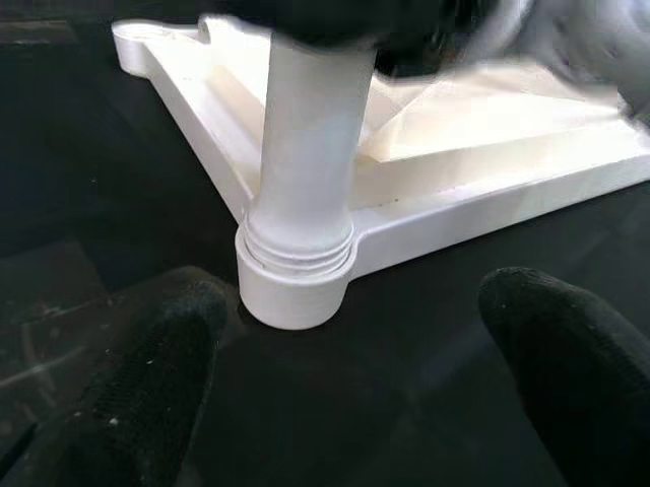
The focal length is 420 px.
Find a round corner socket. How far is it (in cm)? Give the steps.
Pixel: (285, 301)
Edge pixels: (238, 275), (345, 291)
Span in pixels = √((345 − 238)² + (291 − 275)²) = 108 px
Real span ≈ 5.0 cm
Depth = focal length × real span ÷ span in pixels = 420 × 5.0 ÷ 108 = 19.4 cm
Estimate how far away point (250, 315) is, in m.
0.202
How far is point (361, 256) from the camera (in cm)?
21.7
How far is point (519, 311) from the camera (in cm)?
8.5
